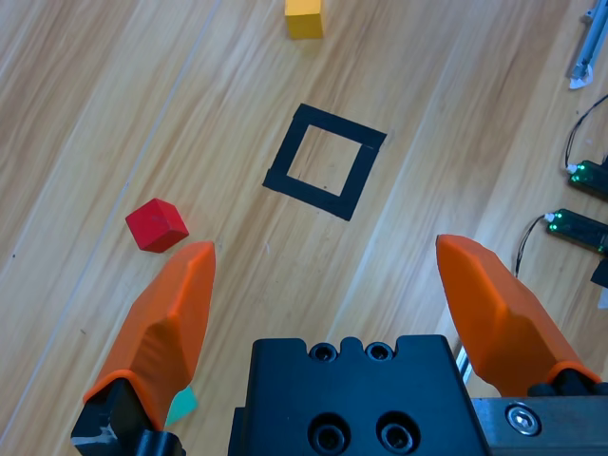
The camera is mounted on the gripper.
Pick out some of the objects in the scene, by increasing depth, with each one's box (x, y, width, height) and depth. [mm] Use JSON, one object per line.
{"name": "black tape square", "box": [591, 258, 17, 30], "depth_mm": 341}
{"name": "green block", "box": [165, 386, 33, 41], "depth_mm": 375}
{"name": "red cube", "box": [125, 199, 64, 54], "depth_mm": 378}
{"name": "black tape square", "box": [262, 104, 125, 116], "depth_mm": 391}
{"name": "yellow cube", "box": [285, 0, 39, 40], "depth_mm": 396}

